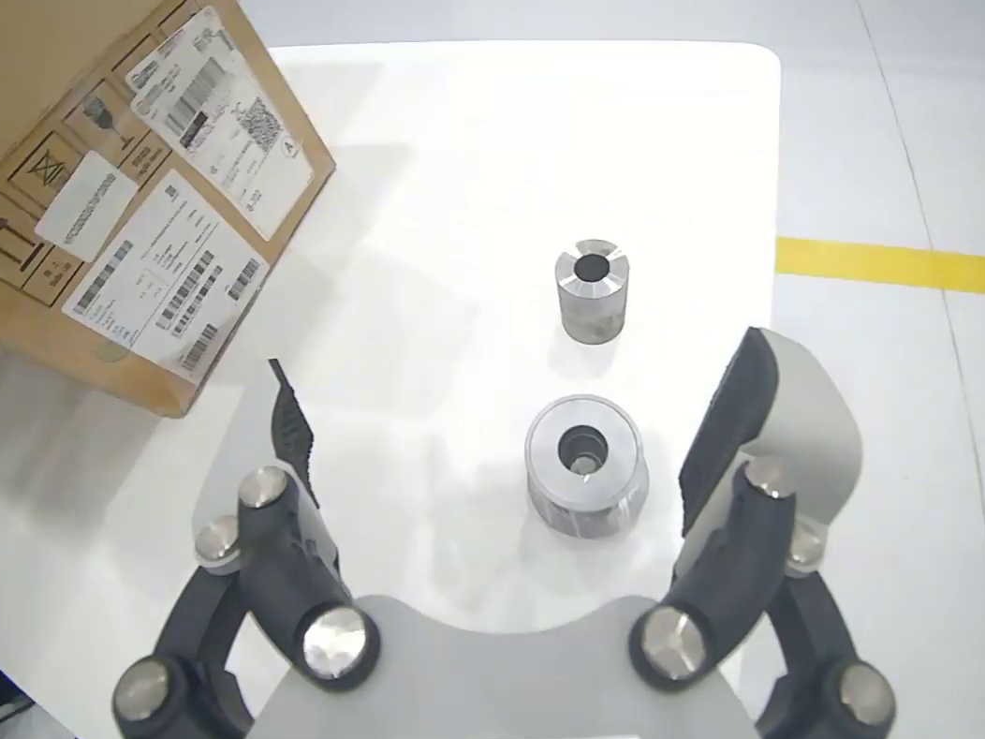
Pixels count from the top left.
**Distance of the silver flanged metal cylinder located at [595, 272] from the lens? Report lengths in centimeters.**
~24.7 centimeters

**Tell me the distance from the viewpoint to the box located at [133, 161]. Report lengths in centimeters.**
~24.5 centimeters

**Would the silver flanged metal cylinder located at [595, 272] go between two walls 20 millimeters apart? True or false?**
false

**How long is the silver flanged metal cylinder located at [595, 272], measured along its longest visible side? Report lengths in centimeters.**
~6.1 centimeters

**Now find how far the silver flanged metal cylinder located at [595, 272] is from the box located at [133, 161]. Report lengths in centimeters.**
~26.2 centimeters

